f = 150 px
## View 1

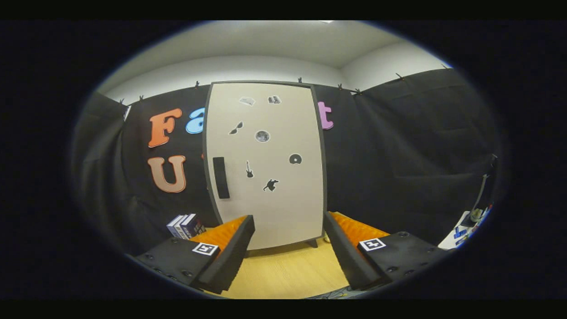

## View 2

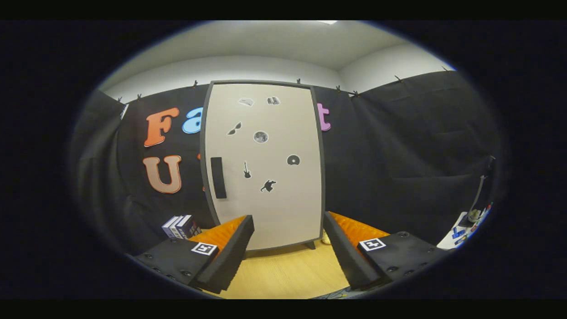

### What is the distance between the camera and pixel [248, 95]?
463 mm.

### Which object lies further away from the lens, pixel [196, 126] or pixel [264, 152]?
Pixel [196, 126].

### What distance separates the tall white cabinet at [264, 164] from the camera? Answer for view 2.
463 mm.

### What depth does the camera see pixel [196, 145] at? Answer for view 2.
939 mm.

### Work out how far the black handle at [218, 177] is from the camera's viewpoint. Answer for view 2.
403 mm.

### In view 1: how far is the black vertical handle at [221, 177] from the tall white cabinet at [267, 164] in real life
108 mm.

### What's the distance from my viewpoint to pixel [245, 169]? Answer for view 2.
444 mm.

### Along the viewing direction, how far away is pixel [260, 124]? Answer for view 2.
468 mm.

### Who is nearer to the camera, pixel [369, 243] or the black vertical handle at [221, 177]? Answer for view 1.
Pixel [369, 243].

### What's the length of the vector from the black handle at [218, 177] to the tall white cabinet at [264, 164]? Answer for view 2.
147 mm.

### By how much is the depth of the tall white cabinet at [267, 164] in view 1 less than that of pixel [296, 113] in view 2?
177 mm.

